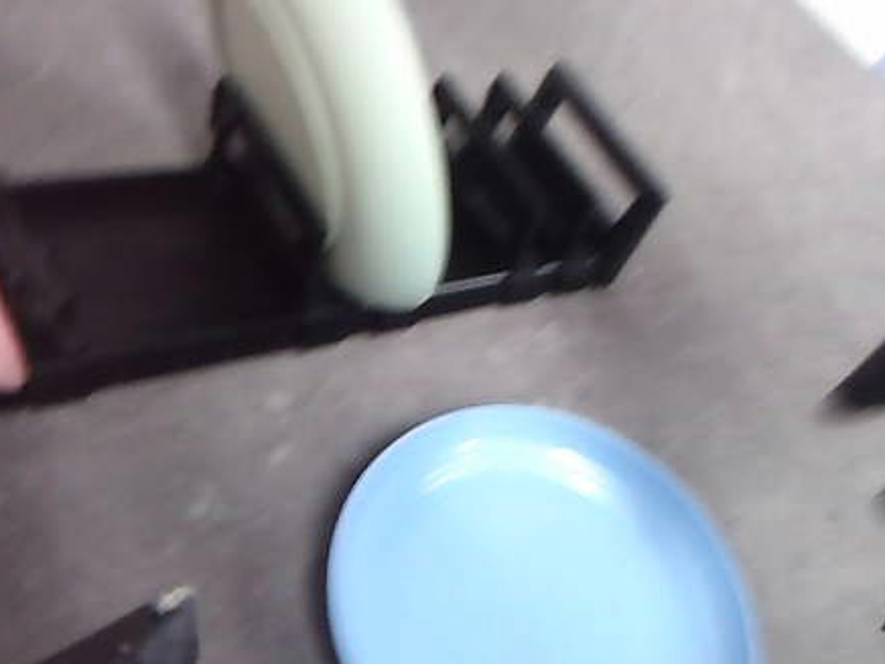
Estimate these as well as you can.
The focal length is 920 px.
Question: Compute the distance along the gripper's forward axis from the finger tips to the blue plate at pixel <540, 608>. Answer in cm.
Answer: 25.2 centimetres

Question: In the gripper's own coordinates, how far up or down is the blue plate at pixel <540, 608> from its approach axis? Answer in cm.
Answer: down by 16.8 centimetres

